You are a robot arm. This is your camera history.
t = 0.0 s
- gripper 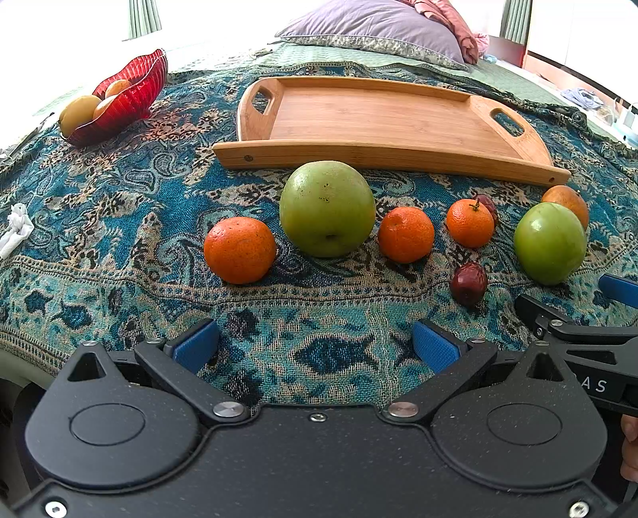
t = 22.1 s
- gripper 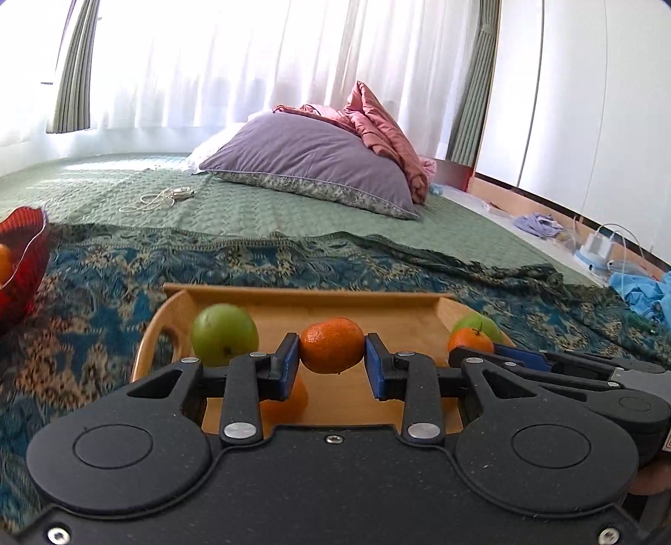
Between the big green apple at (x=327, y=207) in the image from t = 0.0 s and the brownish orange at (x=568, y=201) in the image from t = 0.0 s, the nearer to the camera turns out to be the big green apple.
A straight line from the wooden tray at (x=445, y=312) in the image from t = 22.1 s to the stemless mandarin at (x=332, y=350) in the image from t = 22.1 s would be 29.3 cm long.
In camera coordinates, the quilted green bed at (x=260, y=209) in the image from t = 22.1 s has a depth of 71.7 cm.
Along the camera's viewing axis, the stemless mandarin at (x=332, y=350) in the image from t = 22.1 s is 13.5 cm out.
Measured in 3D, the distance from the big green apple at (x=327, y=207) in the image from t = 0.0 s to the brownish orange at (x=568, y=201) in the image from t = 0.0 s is 20.7 cm.
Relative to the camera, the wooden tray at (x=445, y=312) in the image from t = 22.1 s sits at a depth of 38.7 cm.
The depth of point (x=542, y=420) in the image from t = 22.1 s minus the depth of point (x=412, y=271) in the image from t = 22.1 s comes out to -45.2 cm.
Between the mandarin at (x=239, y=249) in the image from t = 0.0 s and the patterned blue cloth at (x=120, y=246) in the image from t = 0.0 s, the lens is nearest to the mandarin.
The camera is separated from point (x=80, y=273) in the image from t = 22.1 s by 31.8 cm.
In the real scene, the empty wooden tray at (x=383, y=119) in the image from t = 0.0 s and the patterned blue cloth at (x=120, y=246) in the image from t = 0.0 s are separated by 30.2 cm, point to point.
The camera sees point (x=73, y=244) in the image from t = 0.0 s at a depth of 18.7 cm.
